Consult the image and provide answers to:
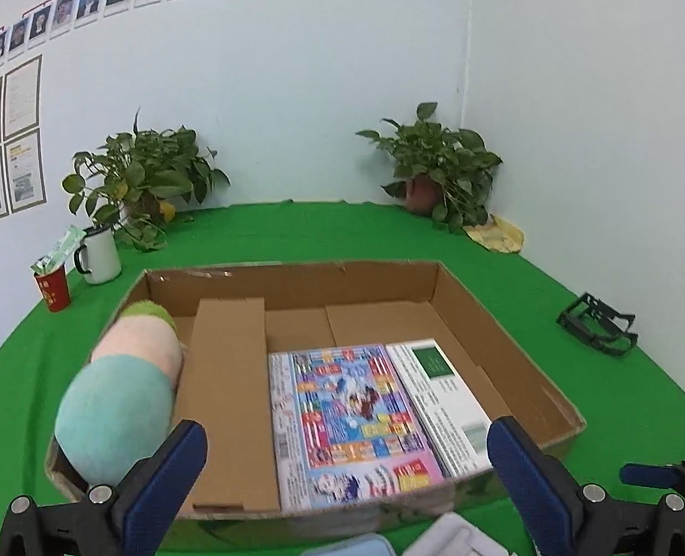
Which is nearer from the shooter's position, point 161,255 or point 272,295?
point 272,295

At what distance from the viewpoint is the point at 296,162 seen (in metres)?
1.091

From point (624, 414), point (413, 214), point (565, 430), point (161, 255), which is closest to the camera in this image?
point (565, 430)

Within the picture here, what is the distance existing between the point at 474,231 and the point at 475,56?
2.107 feet

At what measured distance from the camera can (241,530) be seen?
6.41 inches

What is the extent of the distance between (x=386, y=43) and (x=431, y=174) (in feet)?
1.679

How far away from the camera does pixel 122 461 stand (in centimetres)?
16.0

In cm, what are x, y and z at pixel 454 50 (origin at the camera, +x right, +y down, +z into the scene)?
(39.6, -84.5, 98.3)

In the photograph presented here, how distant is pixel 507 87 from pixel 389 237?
604 mm

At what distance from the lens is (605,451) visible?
0.264 metres

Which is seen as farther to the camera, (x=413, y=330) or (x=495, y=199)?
(x=495, y=199)

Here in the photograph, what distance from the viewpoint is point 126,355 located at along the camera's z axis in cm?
22.3

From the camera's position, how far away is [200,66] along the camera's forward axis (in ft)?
2.845

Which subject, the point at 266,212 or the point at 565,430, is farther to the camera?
the point at 266,212

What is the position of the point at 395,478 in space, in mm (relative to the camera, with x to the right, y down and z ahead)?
(39, 147, 217)

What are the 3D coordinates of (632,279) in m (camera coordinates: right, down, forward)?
(0.580, -0.019, 0.495)

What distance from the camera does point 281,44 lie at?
35.21 inches

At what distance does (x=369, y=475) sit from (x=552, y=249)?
0.759m

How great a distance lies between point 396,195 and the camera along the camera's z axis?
1.200 metres

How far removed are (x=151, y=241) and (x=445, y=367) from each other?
779mm

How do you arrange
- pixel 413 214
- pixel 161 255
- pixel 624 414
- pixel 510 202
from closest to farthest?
pixel 624 414 < pixel 161 255 < pixel 510 202 < pixel 413 214

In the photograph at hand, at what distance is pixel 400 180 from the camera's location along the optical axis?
1194mm

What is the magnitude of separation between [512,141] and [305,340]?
83.3 cm
